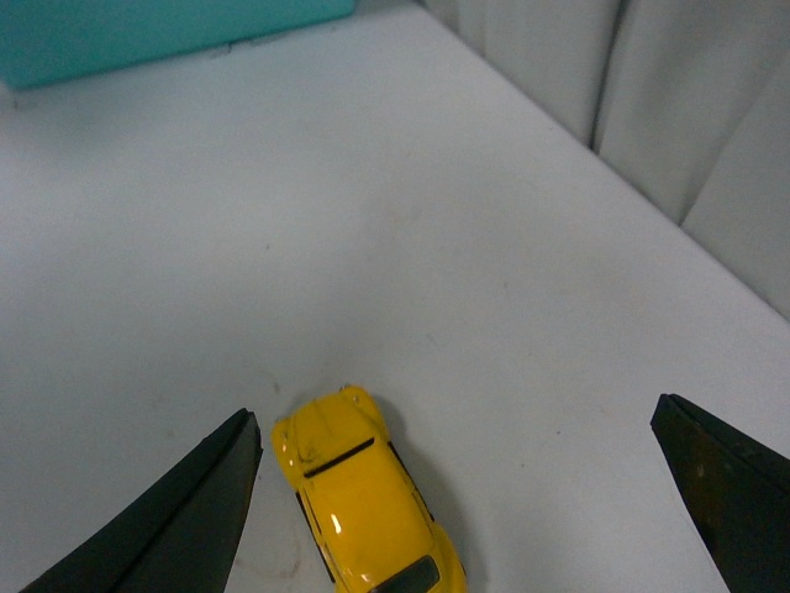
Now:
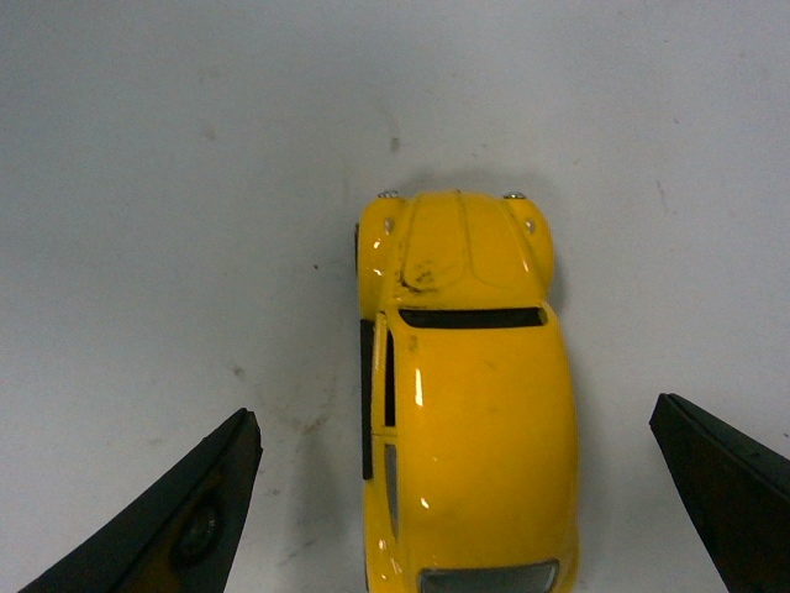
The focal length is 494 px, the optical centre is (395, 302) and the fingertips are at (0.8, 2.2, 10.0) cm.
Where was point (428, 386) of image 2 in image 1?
[328, 503]
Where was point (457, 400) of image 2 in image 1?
[344, 503]
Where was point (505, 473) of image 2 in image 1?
[378, 521]
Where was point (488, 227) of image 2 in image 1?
[334, 411]
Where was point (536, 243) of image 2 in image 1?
[363, 406]
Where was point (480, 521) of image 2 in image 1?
[378, 556]
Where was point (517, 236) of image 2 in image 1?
[351, 407]
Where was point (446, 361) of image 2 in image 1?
[332, 487]
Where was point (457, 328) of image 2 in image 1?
[332, 469]
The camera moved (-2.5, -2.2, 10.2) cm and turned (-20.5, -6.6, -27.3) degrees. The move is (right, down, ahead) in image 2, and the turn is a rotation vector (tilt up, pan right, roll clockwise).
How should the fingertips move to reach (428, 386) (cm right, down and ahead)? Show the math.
In image 1: (328, 503)
Lens distortion: small
With the camera's turn undone = (328, 503) rotated by (20.5, 6.6, 27.3) degrees = (348, 285)
Shift in y = 285 - 386 = -101 px
Pixels from centre = 285 - 302 = -17 px
Depth = (focal length * move down - pixels from centre * move ahead) / shift = (494 * (-2.2) - (-17) * 10.2) / (-101) = (-1086.8 - (-173.4)) / (-101) = -913.4 / (-101) = 9.0 cm
Right of the camera = (x - centre x) * depth / focal length = (428 - 395) * 9.0 / 494 = 0.6 cm
Down from the camera = (y - centre y) * depth / focal length = (386 - 302) * 9.0 / 494 = 1.5 cm
Offset = (right, down, depth) - fingertips = (0.6, 1.5, 9.0) - (0.8, 2.2, 10.0) = (-0.2, -0.7, -1.0) cm
Would closing now pinch that exact spot? maybe
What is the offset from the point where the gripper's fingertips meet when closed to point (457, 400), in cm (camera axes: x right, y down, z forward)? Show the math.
In image 1: (344, 503)
Lens distortion: small
With the camera's turn undone = (344, 503) rotated by (20.5, 6.6, 27.3) degrees = (361, 292)
Shift in y = 292 - 400 = -108 px
Pixels from centre = 292 - 302 = -10 px
Depth = (focal length * move down - pixels from centre * move ahead) / shift = (494 * (-2.2) - (-10) * 10.2) / (-108) = (-1086.8 - (-102)) / (-108) = -984.8 / (-108) = 9.1 cm
Right of the camera = (x - centre x) * depth / focal length = (457 - 395) * 9.1 / 494 = 1.1 cm
Down from the camera = (y - centre y) * depth / focal length = (400 - 302) * 9.1 / 494 = 1.8 cm
Offset = (right, down, depth) - fingertips = (1.1, 1.8, 9.1) - (0.8, 2.2, 10.0) = (0.3, -0.4, -0.9) cm
Would closing now pinch that exact spot? yes
